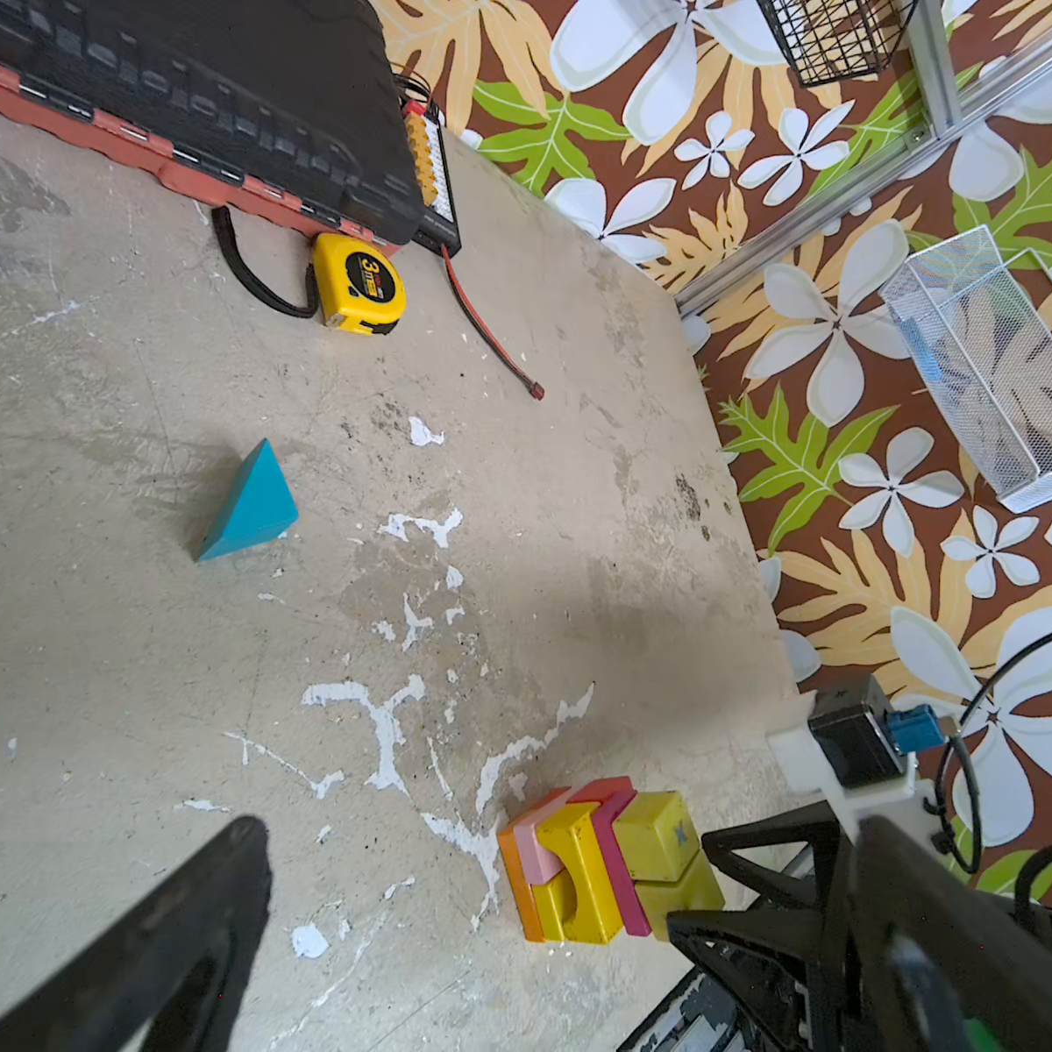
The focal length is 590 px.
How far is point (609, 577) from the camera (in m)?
0.522
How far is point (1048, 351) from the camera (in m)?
0.670
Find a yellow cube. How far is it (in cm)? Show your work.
Position in the image: (655, 830)
Endpoints: (621, 849), (692, 824)
Apparent size = √((692 − 621)² + (849 − 824)²) = 75 px
True size ≈ 3.9 cm
Distance from the camera = focal length × true size ÷ apparent size = 590 × 3.9 ÷ 75 = 30.7 cm
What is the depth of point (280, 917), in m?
0.251
